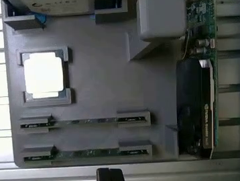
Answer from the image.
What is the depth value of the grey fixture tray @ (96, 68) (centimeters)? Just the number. 30.6
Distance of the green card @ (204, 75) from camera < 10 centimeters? No
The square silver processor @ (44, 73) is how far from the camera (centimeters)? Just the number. 28.7
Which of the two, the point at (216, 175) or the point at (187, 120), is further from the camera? point at (216, 175)
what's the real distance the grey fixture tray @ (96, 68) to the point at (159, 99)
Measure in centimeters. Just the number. 8.1
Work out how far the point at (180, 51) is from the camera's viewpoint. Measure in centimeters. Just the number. 31.2
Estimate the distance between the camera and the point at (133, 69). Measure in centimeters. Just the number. 31.0
